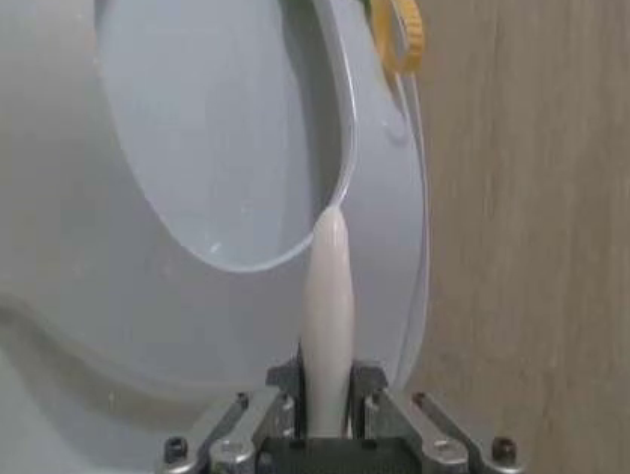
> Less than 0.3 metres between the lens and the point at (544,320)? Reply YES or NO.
NO
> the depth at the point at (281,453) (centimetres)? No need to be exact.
13 centimetres
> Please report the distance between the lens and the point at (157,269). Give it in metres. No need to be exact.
0.29 metres
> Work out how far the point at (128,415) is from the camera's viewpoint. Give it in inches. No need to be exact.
12 inches
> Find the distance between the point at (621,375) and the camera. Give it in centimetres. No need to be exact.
57 centimetres
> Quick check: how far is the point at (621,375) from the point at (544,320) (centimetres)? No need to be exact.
10 centimetres
